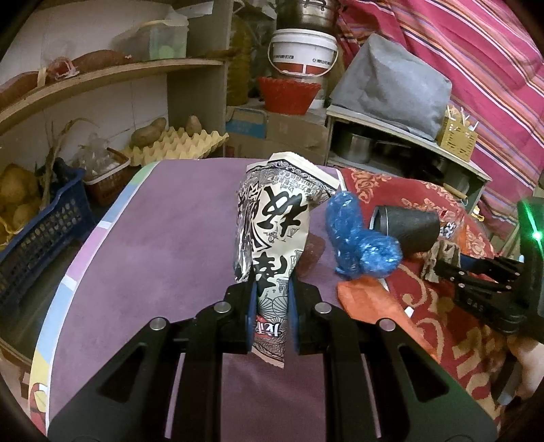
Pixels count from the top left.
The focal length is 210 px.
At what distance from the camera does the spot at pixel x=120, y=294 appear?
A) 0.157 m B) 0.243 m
A

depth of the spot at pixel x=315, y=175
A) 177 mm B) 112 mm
B

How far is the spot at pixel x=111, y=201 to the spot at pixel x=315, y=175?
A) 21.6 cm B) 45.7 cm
B

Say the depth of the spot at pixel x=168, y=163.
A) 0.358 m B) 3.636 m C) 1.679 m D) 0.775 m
A

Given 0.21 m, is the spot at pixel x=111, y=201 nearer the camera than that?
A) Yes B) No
B

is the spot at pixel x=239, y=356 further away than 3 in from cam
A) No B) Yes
B

